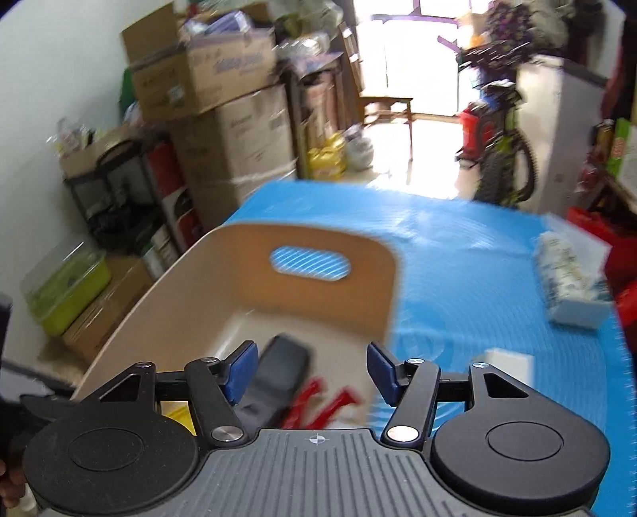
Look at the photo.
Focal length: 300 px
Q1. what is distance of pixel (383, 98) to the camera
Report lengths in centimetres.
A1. 160.4

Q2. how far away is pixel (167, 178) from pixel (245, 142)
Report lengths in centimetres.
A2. 33.6

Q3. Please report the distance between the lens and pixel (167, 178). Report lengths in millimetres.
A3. 973

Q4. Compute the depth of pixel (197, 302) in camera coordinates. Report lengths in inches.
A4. 11.6

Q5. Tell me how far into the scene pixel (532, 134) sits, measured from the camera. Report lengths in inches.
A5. 45.5

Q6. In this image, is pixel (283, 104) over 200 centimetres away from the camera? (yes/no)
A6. No.

